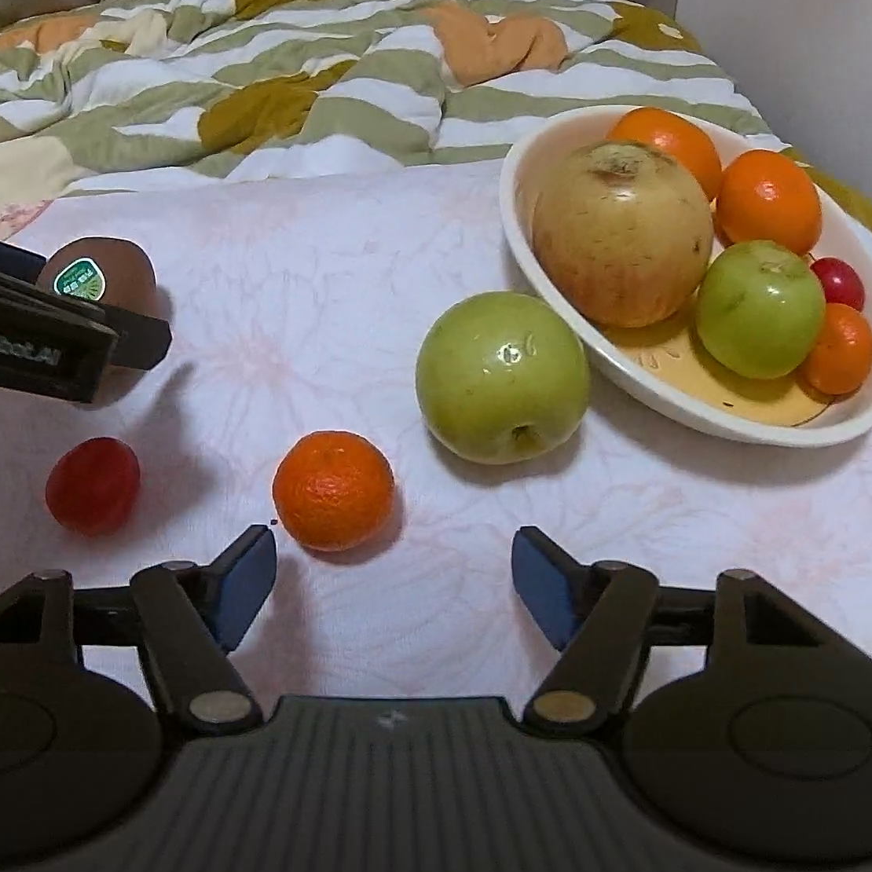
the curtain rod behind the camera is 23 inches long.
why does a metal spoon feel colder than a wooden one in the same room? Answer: metal conducts heat away from your hand faster than wood does.
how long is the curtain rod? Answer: 23 inches
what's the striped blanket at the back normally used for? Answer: it's used to keep someone warm in bed.
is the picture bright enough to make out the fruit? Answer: yes, the lighting is good enough to see the fruit clearly.
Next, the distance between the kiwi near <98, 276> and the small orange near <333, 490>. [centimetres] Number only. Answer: 11.8
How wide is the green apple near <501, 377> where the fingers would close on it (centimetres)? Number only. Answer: 5.3
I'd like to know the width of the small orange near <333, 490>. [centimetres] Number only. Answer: 3.5
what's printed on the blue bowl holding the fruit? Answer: the bowl isn't blue, it's white
